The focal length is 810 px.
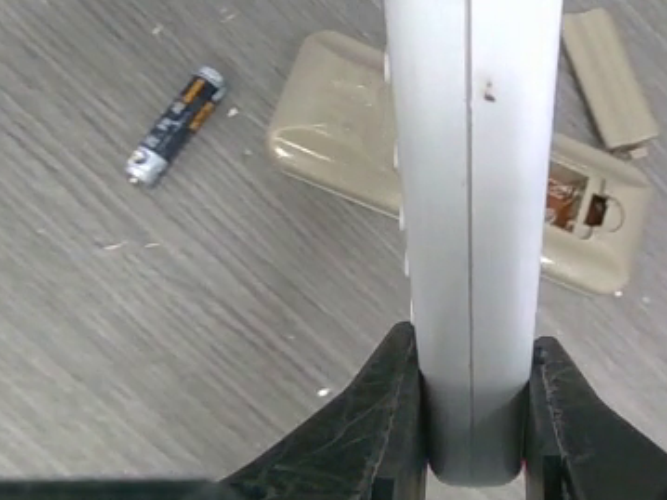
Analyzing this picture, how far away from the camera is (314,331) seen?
265 millimetres

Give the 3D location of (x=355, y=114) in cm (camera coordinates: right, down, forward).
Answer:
(0.8, -4.2, 25.6)

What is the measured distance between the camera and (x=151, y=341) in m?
0.259

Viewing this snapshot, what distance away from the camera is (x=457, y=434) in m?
0.119

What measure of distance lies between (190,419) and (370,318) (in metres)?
0.063

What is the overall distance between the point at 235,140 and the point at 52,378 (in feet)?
0.295

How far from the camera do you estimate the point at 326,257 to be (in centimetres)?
27.0

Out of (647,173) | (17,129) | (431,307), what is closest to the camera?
(431,307)

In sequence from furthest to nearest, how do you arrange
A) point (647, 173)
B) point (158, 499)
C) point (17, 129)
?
point (647, 173) > point (17, 129) > point (158, 499)

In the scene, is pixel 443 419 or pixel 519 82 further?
pixel 443 419

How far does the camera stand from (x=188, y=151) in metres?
0.269

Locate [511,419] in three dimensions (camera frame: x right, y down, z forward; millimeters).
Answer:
(27, 25, 118)

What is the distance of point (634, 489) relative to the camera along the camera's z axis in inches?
2.87

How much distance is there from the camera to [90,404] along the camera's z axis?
25.4 centimetres

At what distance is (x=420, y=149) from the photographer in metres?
0.087

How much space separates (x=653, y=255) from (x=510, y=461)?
0.620 feet

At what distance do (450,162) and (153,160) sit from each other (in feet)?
0.605

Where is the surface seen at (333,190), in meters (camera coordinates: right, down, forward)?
(0.001, -0.019, 0.261)

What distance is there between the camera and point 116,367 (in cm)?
25.6

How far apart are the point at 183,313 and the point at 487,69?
19.6 centimetres

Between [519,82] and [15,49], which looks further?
[15,49]

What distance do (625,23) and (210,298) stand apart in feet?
0.613
